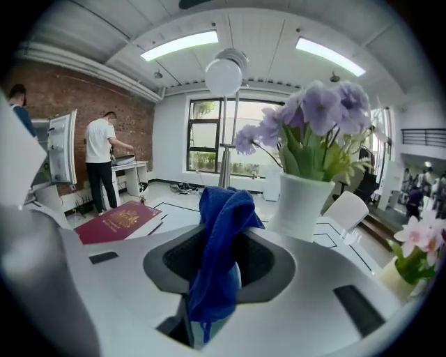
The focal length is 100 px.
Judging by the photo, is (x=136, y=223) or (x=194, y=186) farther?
(x=194, y=186)

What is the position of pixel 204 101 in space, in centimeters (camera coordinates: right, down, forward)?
(-52.7, -216.8, 268.3)

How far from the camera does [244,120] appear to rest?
268.1 centimetres

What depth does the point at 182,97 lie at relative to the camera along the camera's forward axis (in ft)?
8.129

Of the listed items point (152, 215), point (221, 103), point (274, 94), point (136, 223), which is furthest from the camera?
point (221, 103)

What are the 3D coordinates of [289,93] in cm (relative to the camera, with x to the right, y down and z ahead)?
(164.5, -205.1, 192.6)

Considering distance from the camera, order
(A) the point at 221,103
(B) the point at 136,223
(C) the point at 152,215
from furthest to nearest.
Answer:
(A) the point at 221,103
(C) the point at 152,215
(B) the point at 136,223

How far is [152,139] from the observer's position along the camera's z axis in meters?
2.871

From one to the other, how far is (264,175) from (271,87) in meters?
2.332

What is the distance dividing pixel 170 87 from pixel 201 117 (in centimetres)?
136.1

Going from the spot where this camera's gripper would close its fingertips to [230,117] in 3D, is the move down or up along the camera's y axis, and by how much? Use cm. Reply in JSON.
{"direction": "up", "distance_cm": 167.6}

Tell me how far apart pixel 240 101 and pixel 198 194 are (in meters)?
2.745

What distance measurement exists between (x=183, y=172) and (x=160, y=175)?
0.869 metres

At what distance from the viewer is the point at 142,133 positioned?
2422 millimetres

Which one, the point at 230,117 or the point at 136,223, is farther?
the point at 230,117

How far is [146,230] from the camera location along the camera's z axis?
224mm

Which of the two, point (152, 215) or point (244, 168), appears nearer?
point (152, 215)

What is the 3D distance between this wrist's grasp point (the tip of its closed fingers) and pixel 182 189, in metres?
2.564

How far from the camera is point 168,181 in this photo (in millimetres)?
3067

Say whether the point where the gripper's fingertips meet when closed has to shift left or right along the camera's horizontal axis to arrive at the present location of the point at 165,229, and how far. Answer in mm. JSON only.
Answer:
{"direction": "left", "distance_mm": 157}

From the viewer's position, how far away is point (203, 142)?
295.3 centimetres

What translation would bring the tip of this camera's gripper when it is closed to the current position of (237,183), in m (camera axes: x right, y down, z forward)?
(0.390, 0.138, 2.618)

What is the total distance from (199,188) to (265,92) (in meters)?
3.015

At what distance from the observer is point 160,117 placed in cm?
269.6

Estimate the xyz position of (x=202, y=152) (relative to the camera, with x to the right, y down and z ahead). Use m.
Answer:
(-0.590, -0.705, 3.007)

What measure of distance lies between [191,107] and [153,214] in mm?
3374

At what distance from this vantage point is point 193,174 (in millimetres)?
2872
